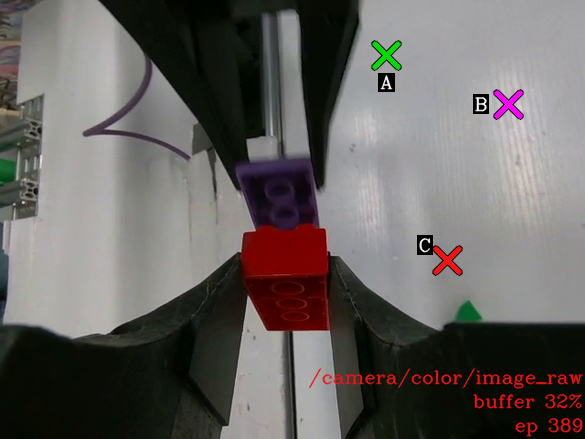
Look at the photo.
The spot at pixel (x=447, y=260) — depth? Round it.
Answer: roughly 0.34 m
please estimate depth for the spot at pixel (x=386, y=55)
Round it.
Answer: roughly 0.40 m
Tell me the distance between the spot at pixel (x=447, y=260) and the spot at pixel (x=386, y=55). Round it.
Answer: roughly 0.23 m
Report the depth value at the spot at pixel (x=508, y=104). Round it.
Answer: roughly 0.34 m
